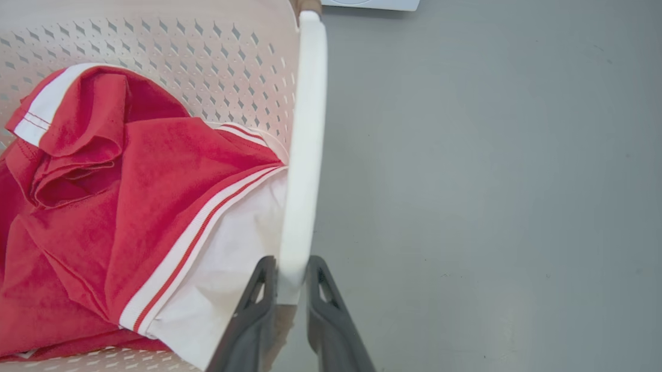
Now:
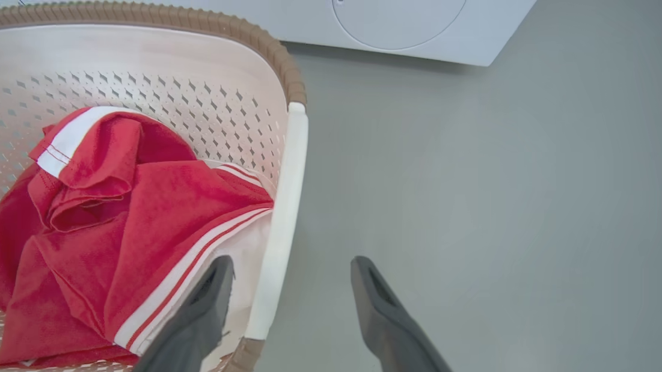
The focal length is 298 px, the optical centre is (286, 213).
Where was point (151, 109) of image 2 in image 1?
[137, 64]
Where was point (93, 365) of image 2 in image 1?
[101, 352]
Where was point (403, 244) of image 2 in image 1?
[431, 198]
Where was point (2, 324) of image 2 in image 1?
out of view
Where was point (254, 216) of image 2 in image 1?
[263, 176]
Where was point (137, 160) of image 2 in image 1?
[126, 119]
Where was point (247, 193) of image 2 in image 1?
[252, 153]
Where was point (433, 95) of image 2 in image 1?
[454, 30]
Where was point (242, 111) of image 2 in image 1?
[241, 53]
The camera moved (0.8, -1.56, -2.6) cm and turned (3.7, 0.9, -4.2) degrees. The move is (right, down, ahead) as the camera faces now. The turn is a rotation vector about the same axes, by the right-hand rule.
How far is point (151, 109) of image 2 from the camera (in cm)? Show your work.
Match in image 1: (137, 64)
Lens distortion: small
Without the rotation = (137, 64) rotated by (-3.7, -0.9, 4.2) degrees = (146, 76)
Disparity in y = 76 - 109 = -33 px
Pixels from centre = 76 - 213 = -137 px
Depth = (focal length × move down - pixels from centre × move ahead) / disparity = (298 × (-1.56) - (-137) × (-2.6)) / (-33) = (-464.88 - 356.2) / (-33) = -821.08 / (-33) = 24.9 cm
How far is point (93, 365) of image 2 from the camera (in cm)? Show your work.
Match in image 1: (101, 352)
Lens distortion: small
Without the rotation = (101, 352) rotated by (-3.7, -0.9, 4.2) degrees = (78, 363)
Disparity in x = 78 - 93 = -15 px
Pixels from centre = 78 - 286 = -208 px
Depth = (focal length × move right - pixels from centre × move ahead) / disparity = (298 × 0.8 - (-208) × (-2.6)) / (-15) = (238.4 - 540.8) / (-15) = -302.4 / (-15) = 20.2 cm
